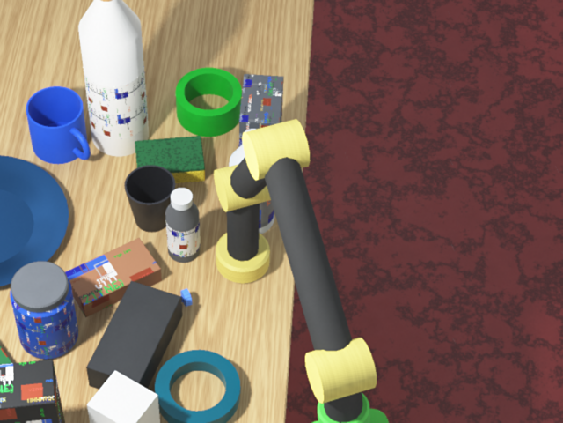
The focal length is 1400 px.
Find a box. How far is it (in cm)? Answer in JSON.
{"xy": [112, 276], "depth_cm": 197.1}
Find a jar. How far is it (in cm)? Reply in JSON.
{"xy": [44, 309], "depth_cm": 182.8}
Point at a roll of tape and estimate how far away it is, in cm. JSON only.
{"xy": [198, 364], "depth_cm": 190.3}
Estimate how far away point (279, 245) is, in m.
2.051
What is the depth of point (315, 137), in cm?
311.3
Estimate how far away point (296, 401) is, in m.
2.701
